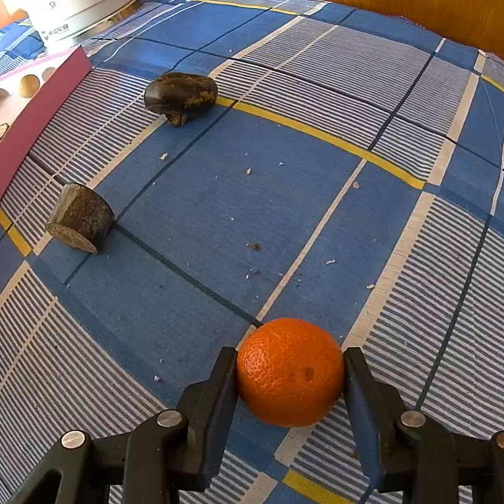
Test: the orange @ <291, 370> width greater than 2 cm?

Yes

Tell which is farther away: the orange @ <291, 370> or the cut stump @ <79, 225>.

The more distant is the cut stump.

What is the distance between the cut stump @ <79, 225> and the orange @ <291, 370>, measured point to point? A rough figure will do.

Straight line: 12 cm.

